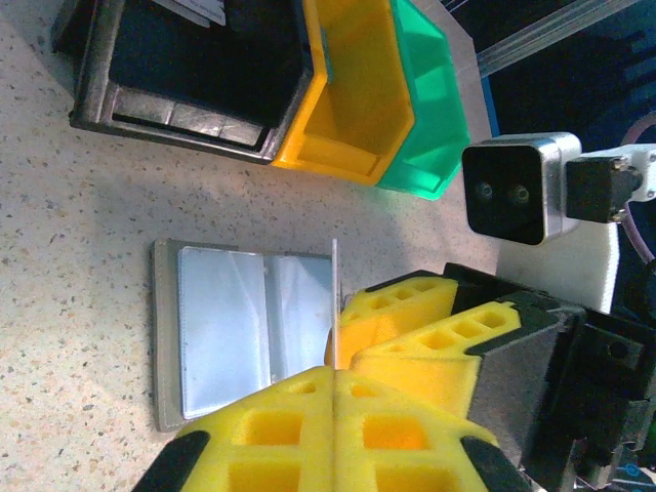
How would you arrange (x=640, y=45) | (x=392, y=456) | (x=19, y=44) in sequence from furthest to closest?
(x=640, y=45), (x=19, y=44), (x=392, y=456)

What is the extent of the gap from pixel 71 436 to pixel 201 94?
211 millimetres

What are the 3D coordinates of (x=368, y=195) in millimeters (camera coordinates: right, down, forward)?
(41, -51, 404)

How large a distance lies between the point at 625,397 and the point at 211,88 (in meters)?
0.282

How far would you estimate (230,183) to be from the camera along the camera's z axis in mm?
278

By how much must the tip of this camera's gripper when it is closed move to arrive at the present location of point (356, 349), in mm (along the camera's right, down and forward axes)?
(9, 4, 54)

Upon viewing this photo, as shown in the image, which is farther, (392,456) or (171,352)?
(171,352)

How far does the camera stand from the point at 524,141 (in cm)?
15.3

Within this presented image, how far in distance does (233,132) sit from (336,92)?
0.175 metres

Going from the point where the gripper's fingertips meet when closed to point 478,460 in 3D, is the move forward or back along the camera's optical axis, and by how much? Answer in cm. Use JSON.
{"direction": "back", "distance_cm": 3.7}

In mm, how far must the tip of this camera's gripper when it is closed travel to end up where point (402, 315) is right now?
68

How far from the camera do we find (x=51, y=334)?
0.602ft

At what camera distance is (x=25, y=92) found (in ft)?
0.646

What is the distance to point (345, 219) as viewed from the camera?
0.367 metres

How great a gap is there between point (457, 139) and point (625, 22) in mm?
565

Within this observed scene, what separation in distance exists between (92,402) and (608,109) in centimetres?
87.5

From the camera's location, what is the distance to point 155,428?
20.7cm

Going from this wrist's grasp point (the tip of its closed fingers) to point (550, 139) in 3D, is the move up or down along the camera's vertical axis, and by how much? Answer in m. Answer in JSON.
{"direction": "up", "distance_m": 0.074}

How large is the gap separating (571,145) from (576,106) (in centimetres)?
75.1

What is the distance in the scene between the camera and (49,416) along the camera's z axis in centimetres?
17.6

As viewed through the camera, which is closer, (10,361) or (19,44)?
(10,361)

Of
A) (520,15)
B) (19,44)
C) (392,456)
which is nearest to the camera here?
(392,456)

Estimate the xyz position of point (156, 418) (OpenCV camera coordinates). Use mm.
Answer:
(-90, 91, 209)

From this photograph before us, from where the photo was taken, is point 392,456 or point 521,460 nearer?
point 392,456

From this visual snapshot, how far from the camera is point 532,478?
0.147 meters

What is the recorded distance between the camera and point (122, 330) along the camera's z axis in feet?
0.677

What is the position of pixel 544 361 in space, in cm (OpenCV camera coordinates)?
(7.3, 3.9, 13.2)
